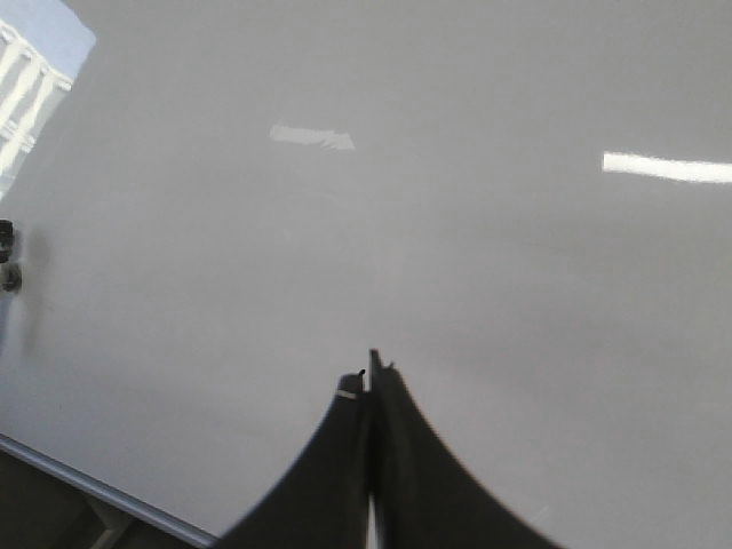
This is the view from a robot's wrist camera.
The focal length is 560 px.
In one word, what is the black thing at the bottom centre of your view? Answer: gripper
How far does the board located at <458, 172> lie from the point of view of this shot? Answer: Around 37.3 centimetres
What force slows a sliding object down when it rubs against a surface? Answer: friction
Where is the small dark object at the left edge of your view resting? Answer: on the pale surface
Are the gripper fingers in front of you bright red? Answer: no, they're black
